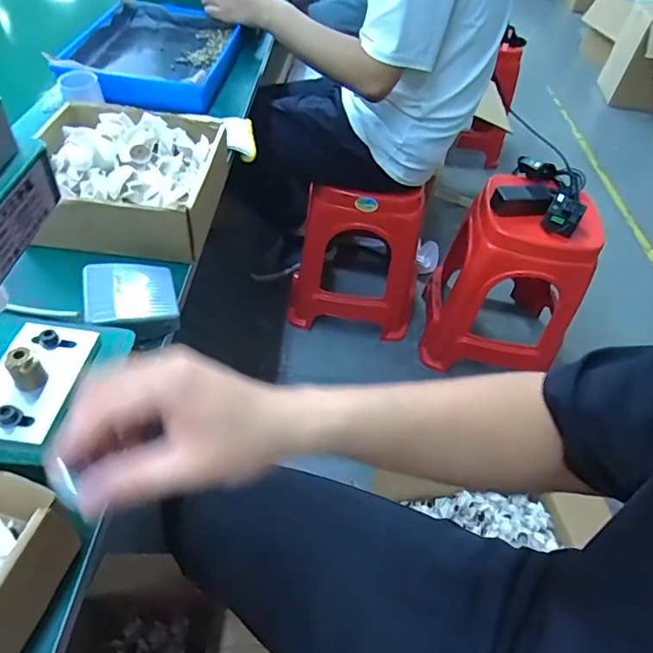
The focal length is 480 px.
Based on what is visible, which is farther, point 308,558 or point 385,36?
point 385,36

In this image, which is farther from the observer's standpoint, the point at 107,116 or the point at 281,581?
the point at 107,116

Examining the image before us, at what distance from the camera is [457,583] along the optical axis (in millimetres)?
427

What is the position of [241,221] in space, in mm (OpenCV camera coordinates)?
(-242, -298, 1357)

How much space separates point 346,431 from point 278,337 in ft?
3.541

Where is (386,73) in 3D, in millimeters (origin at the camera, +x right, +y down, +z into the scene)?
(104, -440, 837)

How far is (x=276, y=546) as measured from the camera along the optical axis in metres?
0.451

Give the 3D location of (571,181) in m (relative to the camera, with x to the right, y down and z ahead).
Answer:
(0.588, -0.347, 1.156)

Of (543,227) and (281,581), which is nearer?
(281,581)

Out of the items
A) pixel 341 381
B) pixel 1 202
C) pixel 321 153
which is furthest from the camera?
pixel 341 381

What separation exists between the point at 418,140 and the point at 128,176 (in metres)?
0.652

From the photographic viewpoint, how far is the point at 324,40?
82.8cm

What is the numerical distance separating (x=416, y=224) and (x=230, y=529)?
92.5 cm

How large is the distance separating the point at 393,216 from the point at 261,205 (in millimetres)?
362

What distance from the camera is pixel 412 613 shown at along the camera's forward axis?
42.0 cm

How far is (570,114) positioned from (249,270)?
75.46 inches

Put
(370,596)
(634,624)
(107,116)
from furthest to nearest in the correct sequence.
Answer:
1. (107,116)
2. (370,596)
3. (634,624)

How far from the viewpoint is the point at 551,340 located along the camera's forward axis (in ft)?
4.014

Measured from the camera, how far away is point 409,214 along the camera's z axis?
3.787 feet

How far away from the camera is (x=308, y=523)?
459 millimetres

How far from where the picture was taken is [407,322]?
139.5 centimetres

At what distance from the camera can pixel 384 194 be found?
110.8 centimetres

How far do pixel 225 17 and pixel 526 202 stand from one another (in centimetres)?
72.9
